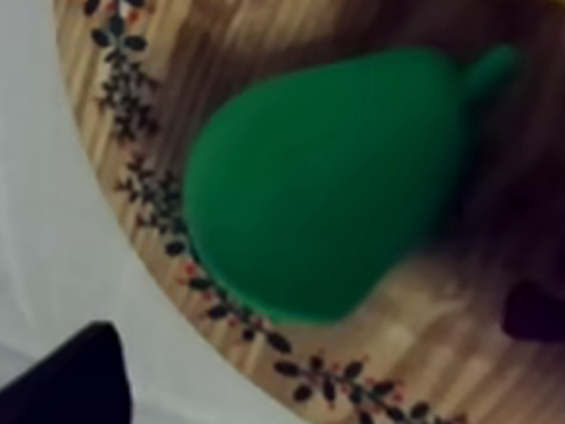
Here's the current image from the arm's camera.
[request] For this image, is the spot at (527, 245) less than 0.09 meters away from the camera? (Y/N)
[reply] N
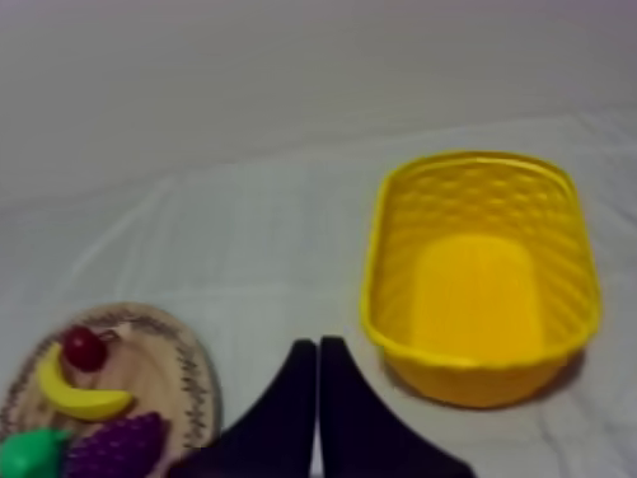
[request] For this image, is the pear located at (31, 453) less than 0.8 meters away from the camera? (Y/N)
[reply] Y
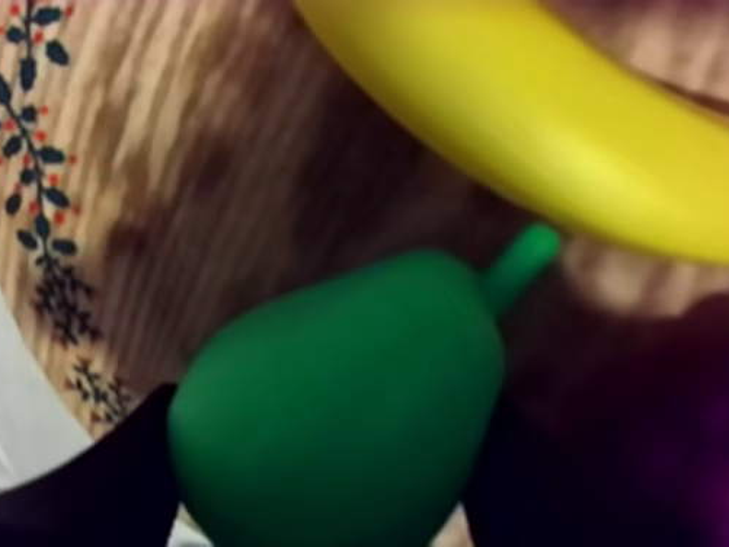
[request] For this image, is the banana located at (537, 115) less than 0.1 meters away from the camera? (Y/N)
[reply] Y
